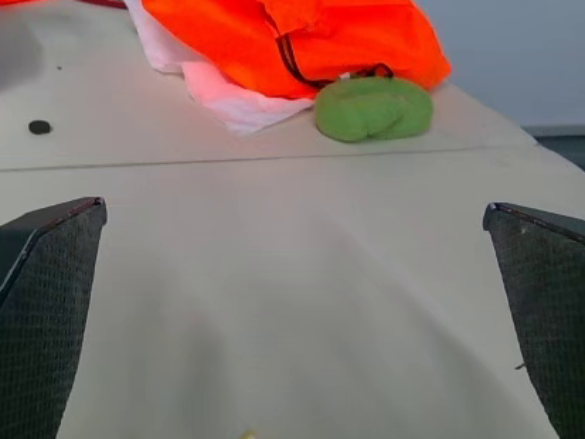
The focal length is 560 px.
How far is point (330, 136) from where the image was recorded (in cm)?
32.3

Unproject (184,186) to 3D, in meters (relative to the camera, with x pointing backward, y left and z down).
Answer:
(-0.250, 0.049, -0.015)

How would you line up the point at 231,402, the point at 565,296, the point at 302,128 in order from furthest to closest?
the point at 302,128
the point at 231,402
the point at 565,296

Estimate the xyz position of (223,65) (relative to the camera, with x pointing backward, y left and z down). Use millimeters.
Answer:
(-342, 43, -96)

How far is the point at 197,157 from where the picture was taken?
0.905ft

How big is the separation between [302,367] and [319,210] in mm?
96

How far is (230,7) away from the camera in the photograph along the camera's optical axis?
1.078ft

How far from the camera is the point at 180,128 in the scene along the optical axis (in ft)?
0.983

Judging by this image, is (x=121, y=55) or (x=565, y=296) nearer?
(x=565, y=296)

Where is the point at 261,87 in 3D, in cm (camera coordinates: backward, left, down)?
(-34.6, 2.0, -8.3)

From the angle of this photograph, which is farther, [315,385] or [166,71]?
[166,71]

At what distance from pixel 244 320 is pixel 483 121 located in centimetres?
27.2

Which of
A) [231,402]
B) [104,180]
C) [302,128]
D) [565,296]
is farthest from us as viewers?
[302,128]

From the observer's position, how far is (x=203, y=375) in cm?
16.2

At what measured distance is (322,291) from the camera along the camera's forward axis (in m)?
0.205

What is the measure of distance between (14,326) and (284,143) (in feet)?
0.826

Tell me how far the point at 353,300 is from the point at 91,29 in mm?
324

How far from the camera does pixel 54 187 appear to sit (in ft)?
0.746

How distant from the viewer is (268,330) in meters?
0.183

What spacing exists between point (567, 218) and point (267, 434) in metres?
0.097

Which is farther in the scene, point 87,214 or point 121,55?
point 121,55

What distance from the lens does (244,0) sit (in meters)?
0.330

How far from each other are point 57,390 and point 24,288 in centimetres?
1.8
